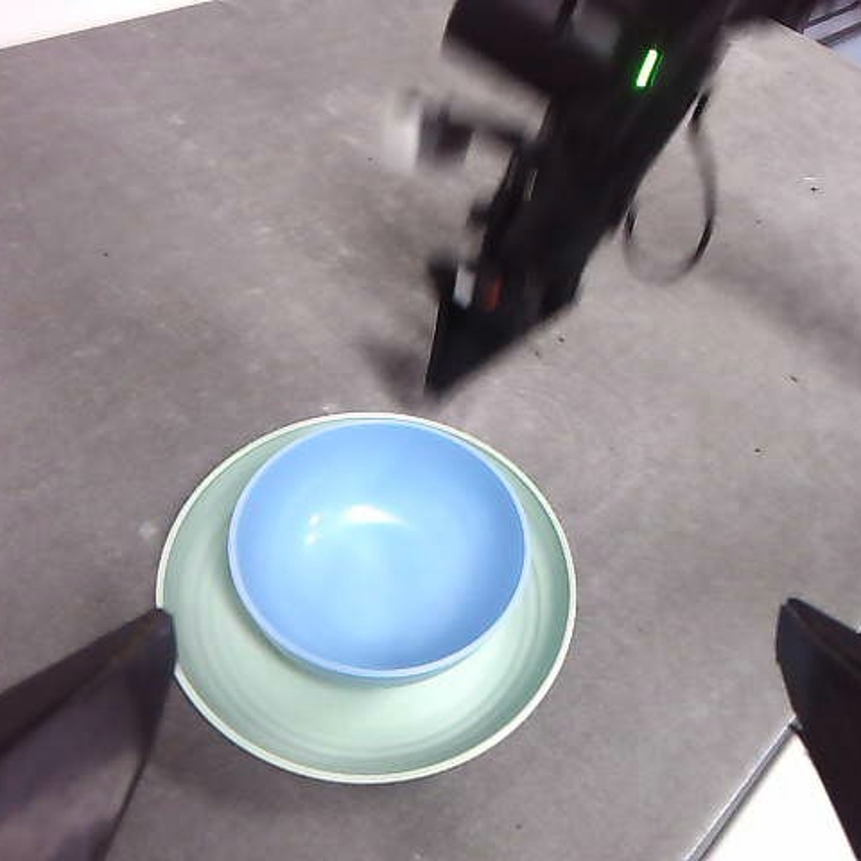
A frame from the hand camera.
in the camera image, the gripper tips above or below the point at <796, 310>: Below
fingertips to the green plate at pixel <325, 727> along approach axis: 19.5 cm
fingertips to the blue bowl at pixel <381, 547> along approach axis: 28.1 cm
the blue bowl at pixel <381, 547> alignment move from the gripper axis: Left 5.4 cm, down 14.0 cm
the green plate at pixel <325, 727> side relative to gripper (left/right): Left
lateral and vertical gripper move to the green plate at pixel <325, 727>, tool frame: Left 7.1 cm, down 18.4 cm
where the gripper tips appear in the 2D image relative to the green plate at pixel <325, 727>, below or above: Above
